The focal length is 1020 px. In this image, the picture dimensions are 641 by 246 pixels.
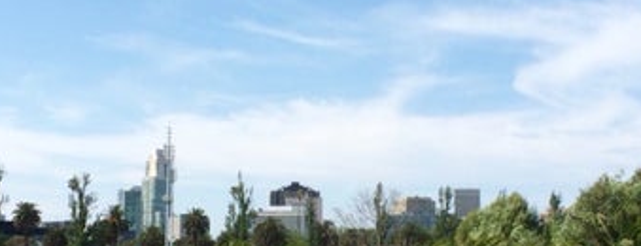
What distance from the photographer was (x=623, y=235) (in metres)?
46.6

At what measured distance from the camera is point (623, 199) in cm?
4794

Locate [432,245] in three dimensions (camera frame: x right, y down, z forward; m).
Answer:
(6.11, 6.68, 55.84)

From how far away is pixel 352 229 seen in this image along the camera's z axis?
54915 millimetres

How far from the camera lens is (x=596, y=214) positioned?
47.7 metres

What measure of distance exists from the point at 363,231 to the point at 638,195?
44.9ft

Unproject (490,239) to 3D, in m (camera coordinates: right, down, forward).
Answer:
(8.66, 5.91, 51.87)

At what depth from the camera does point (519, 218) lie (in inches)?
2331

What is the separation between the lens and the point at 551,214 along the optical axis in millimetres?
61862

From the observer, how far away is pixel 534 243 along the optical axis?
50489 millimetres

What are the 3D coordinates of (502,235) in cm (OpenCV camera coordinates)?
(949, 588, 5330)

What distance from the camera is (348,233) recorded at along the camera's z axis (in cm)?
5750

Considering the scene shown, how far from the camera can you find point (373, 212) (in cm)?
5292
